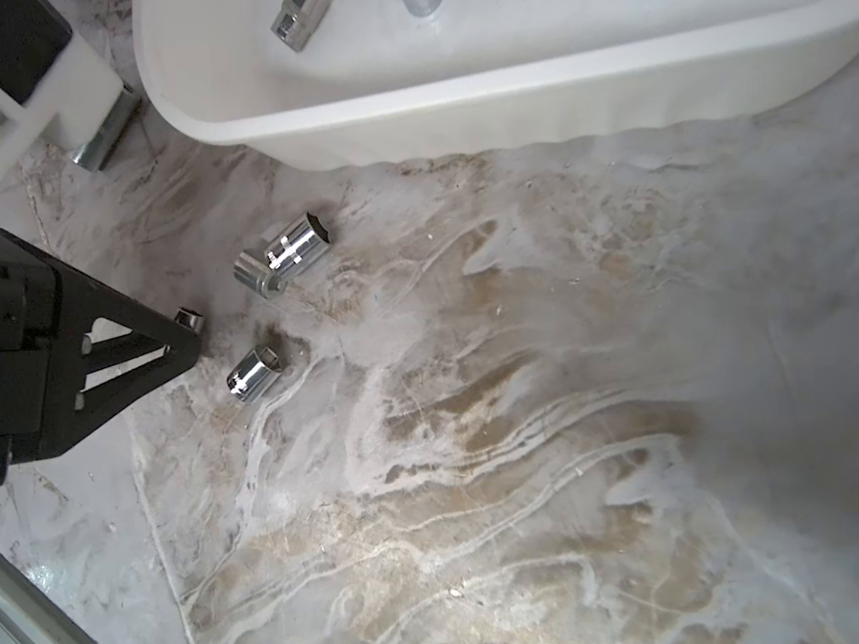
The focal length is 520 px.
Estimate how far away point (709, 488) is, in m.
0.166
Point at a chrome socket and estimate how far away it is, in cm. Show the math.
Position in the image: (256, 372)
Opposite edges: (233, 395), (275, 354)
Size in pixels = √((275 - 233)² + (395 - 354)²) = 59 px
Actual size ≈ 2.6 cm
Depth = focal length · actual size / size in pixels = 520 · 2.6 / 59 = 22.9 cm
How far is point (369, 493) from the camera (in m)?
0.218
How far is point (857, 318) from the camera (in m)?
0.151
